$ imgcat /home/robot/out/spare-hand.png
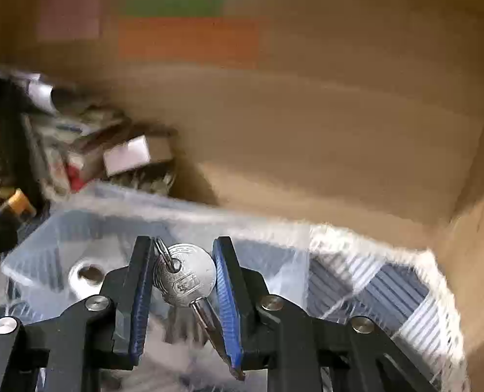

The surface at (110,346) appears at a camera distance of 6.6 centimeters.
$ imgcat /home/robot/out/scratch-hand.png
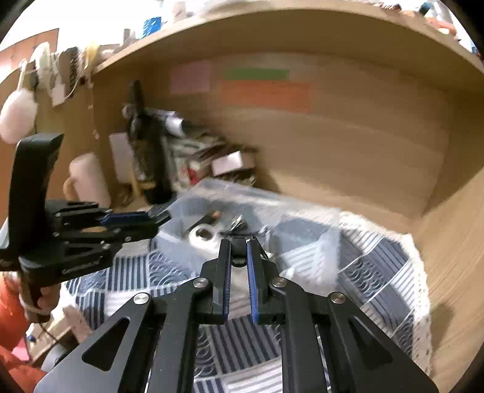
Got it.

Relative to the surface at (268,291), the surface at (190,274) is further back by 18.4 centimeters.
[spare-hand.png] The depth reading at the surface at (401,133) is 34.0 centimeters.
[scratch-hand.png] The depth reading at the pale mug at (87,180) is 32.8 centimeters.
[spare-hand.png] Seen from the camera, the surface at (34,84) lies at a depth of 29.1 centimeters.
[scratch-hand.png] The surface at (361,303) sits 20.6 centimeters from the camera.
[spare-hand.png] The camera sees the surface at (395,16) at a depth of 26.8 centimeters.
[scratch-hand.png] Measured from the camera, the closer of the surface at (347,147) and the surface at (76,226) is the surface at (76,226).
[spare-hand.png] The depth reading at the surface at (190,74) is 37.1 centimeters.
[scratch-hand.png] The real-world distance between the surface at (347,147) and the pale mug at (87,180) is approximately 56.7 centimeters.
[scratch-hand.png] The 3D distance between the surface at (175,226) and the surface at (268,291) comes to 27.3 centimeters.
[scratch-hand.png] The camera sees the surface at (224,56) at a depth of 34.9 centimeters.
